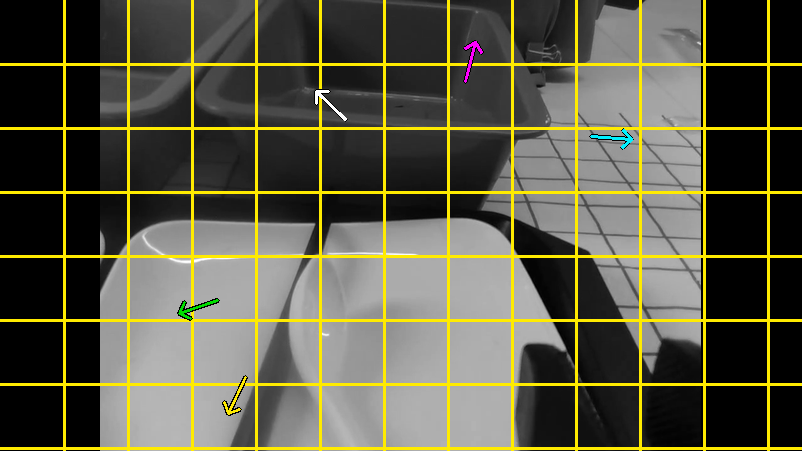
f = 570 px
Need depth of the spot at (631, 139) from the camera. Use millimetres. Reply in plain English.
The camera depth at the spot at (631, 139) is 581 millimeters.
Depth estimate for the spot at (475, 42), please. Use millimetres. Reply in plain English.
Relative to the camera, the spot at (475, 42) sits at a depth of 580 millimeters.
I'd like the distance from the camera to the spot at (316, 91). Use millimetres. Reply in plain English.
The spot at (316, 91) sits 617 millimeters from the camera.
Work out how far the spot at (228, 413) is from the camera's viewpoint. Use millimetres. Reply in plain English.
The distance between the camera and the spot at (228, 413) comes out to 266 millimeters.
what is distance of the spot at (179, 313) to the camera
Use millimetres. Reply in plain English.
The range from the camera to the spot at (179, 313) is 314 millimeters.
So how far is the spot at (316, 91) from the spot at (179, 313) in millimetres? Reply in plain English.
Going straight from the spot at (316, 91) to the spot at (179, 313) covers 361 millimeters.
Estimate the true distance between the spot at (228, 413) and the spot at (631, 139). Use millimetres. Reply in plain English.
A straight line from the spot at (228, 413) to the spot at (631, 139) would be 480 millimeters long.
